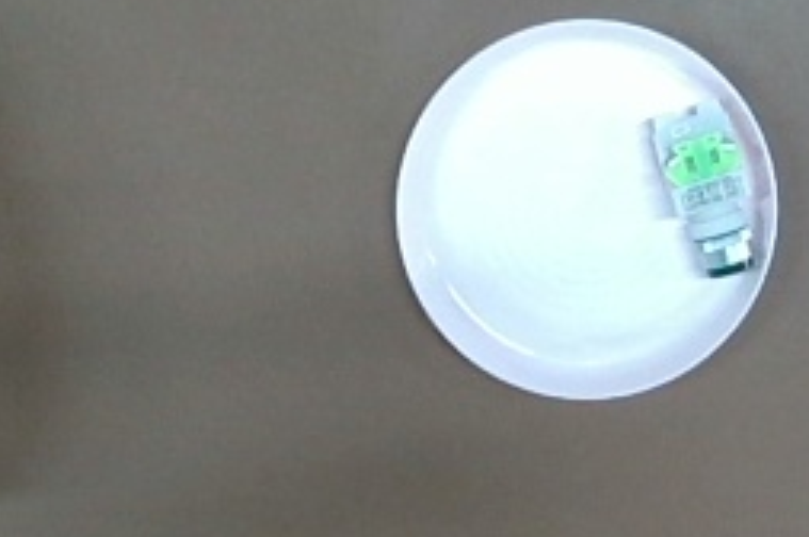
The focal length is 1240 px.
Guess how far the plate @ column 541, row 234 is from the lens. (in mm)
Approx. 612 millimeters.
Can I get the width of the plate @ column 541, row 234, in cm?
Approx. 18.3 centimeters.
